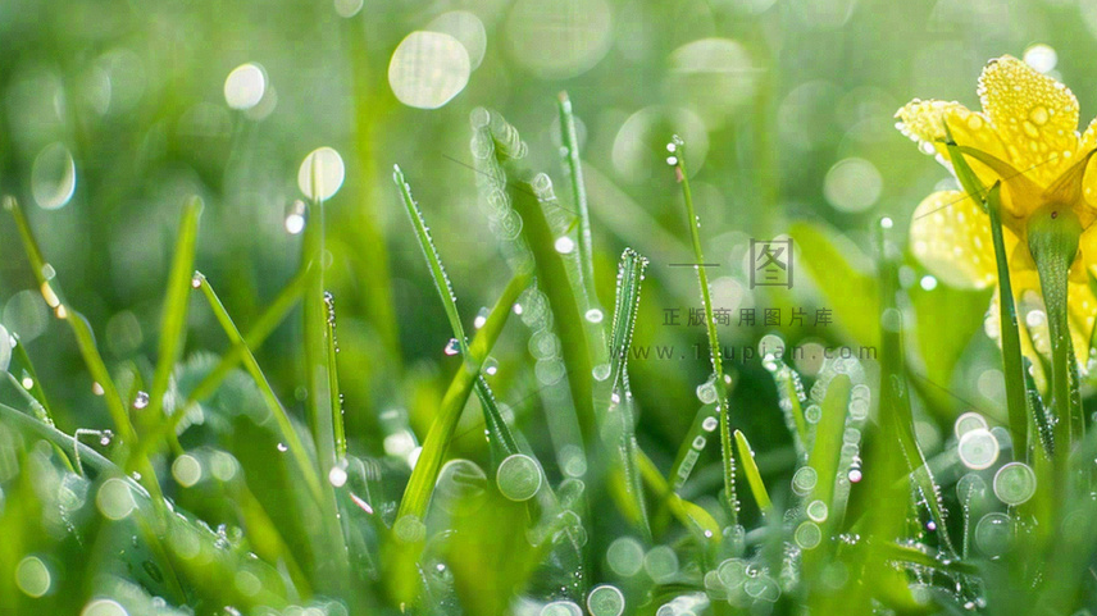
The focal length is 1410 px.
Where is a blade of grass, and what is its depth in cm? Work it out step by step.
Pixel: (711, 331)
Opposite edges: (677, 140), (736, 518)
Apparent span = sqrt((736 - 677)^2 + (518 - 140)^2) = 383 px
Physical span ≈ 2.9 cm
Distance = focal length * physical span / apparent span = 1410 * 2.9 / 383 = 10.7 cm
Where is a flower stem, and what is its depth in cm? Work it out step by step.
Pixel: (1054, 293)
Opposite edges: (1051, 208), (1060, 484)
Apparent span = sqrt((1060 - 1051)^2 + (484 - 208)^2) = 276 px
Physical span ≈ 2.1 cm
Distance = focal length * physical span / apparent span = 1410 * 2.1 / 276 = 10.7 cm
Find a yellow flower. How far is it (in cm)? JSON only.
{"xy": [1063, 188], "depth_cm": 10.9}
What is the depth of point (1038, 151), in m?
0.11
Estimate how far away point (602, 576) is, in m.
0.10
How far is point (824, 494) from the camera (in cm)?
10.5
